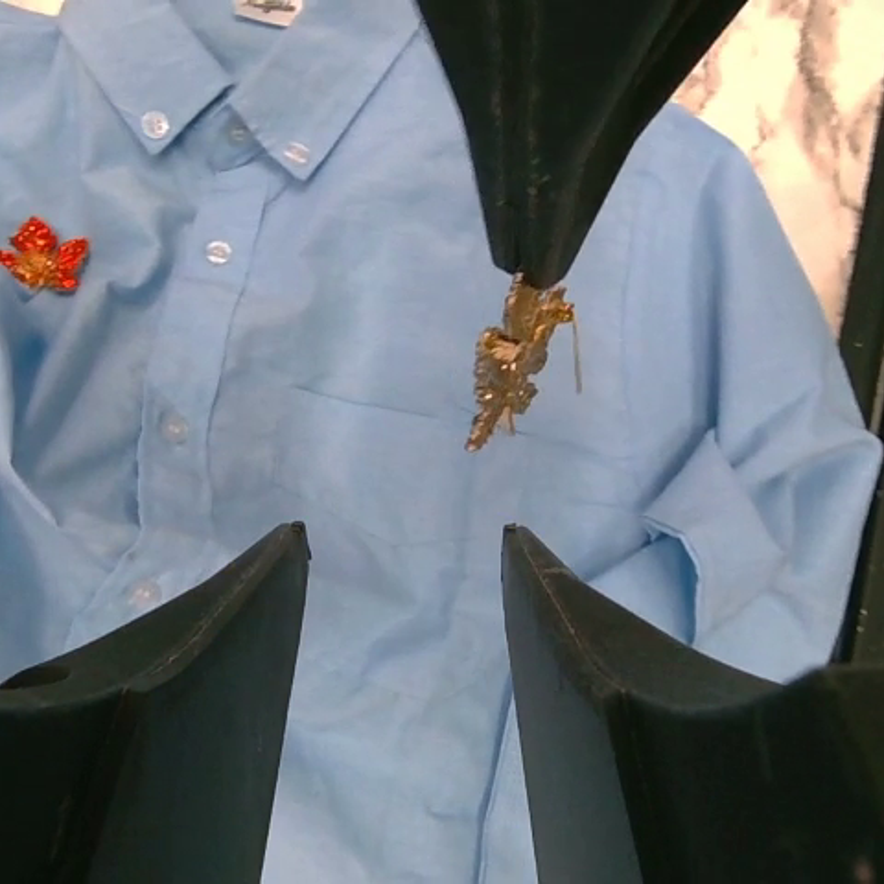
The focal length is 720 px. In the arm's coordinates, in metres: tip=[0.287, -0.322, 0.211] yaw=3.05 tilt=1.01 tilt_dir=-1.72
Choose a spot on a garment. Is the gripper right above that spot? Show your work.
Garment: pixel (56, 459)
Where the gripper would land: (385, 546)
Offset right in the picture ~ -0.113 m
Offset up in the picture ~ 0.029 m
Picture right, in the arm's axes = (cos(yaw), sin(yaw)) = (cos(3.05), sin(3.05)) = (-0.996, 0.091)
Picture up, in the arm's axes = (-sin(yaw), cos(yaw)) = (-0.091, -0.996)
Move = offset right * picture right + offset up * picture up = -0.113 * (-0.996, 0.091) + 0.029 * (-0.091, -0.996) = (0.110, -0.039) m
Goal = tip + move = (0.287, -0.322) + (0.110, -0.039) = (0.397, -0.361) m
Length of the move = sqrt(0.110**2 + (-0.039)**2) = 0.117 m
Lined up (within 0.02 m)? 0.117 >= 0.02, so no
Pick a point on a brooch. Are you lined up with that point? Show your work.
Brooch: pixel (41, 262)
Where the gripper would land: (385, 546)
Offset right in the picture ~ -0.154 m
Offset up in the picture ~ 0.125 m
Picture right, in the arm's axes = (cos(yaw), sin(yaw)) = (cos(3.05), sin(3.05)) = (-0.996, 0.091)
Picture up, in the arm's axes = (-sin(yaw), cos(yaw)) = (-0.091, -0.996)
Move = offset right * picture right + offset up * picture up = -0.154 * (-0.996, 0.091) + 0.125 * (-0.091, -0.996) = (0.142, -0.139) m
Goal = tip + move = (0.287, -0.322) + (0.142, -0.139) = (0.429, -0.461) m
Length of the move = sqrt(0.142**2 + (-0.139)**2) = 0.199 m
Lined up (within 0.02 m)? 0.199 >= 0.02, so no
